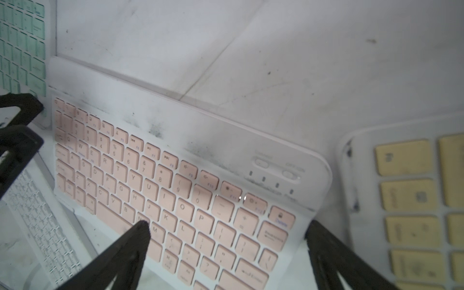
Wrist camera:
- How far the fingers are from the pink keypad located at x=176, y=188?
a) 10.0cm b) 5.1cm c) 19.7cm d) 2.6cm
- b)
